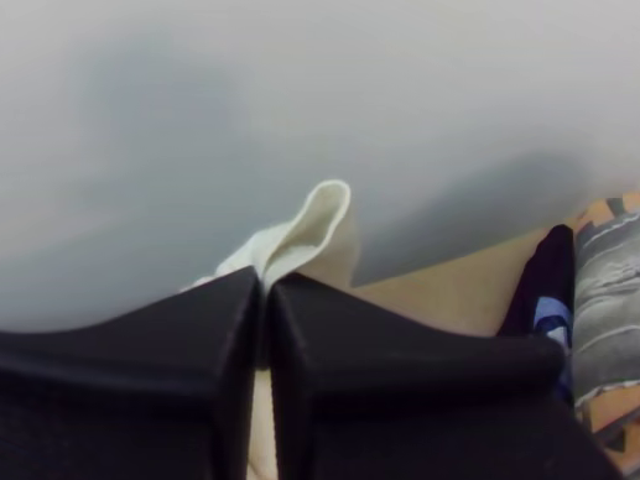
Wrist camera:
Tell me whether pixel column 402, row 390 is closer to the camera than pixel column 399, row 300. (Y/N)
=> Y
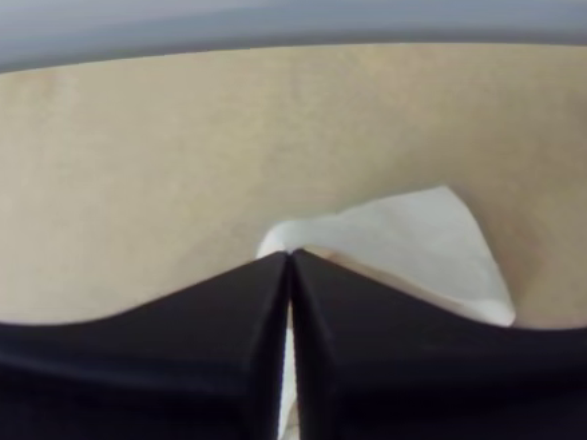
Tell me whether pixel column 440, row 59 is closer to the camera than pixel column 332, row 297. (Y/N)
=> N
